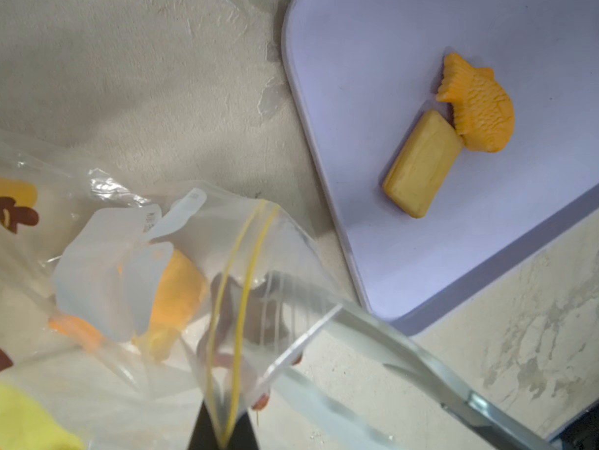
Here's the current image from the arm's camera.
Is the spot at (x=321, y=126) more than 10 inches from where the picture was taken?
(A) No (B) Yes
(A)
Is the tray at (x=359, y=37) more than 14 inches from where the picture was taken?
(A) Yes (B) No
(B)
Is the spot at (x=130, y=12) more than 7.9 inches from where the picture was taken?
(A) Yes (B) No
(B)
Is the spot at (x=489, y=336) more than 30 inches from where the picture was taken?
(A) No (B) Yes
(A)
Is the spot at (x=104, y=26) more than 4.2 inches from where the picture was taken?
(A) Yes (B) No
(A)
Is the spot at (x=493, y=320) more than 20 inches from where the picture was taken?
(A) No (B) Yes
(A)
